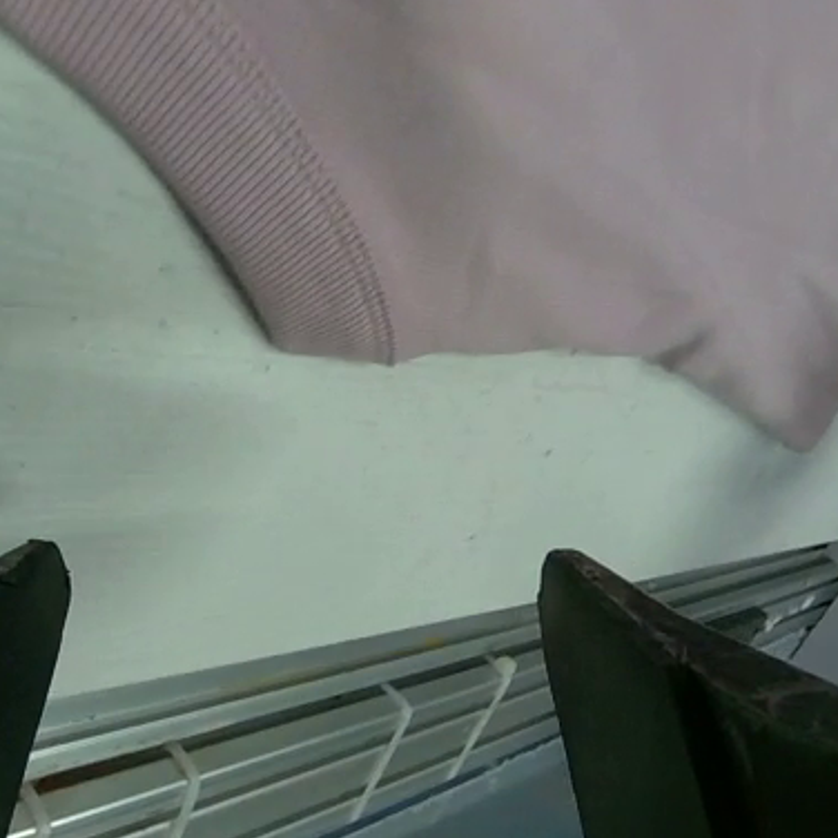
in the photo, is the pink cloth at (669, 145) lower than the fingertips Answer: No.
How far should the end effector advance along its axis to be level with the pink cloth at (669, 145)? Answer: Approximately 13.2 centimeters.
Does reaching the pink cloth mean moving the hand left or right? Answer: Right.
